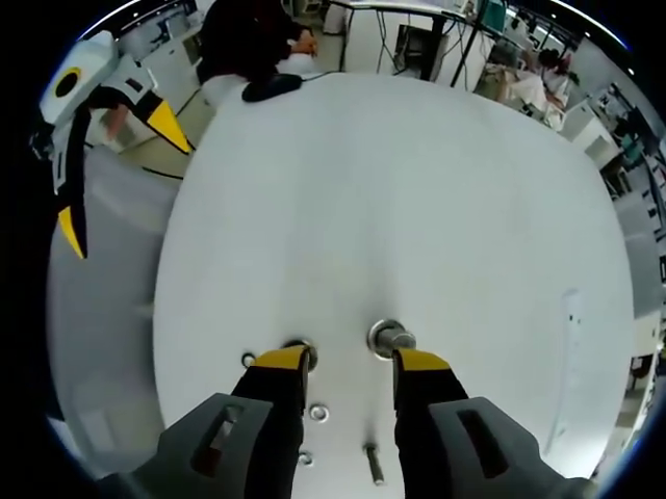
Q1. Need the farther of the surface at (334, 212) and the surface at (300, 115) from the camera.
A1. the surface at (300, 115)

Q2. Need the farther of the surface at (328, 303) and the surface at (181, 189) from the camera.
A2. the surface at (181, 189)

Q3. Need the farther of the surface at (252, 304) and the surface at (247, 173) from the camera.
A3. the surface at (247, 173)

Q4. Along the viewing direction, how far away is the surface at (469, 148) (centimetres)?
A4. 26.6 cm

Q5. What is the direct line distance between the surface at (252, 304) and the surface at (328, 303) (centimetres)?
A5. 7.4 cm

Q6. Straight-line distance, the surface at (334, 212) to the surface at (247, 173) (centimetres)?
A6. 12.6 cm

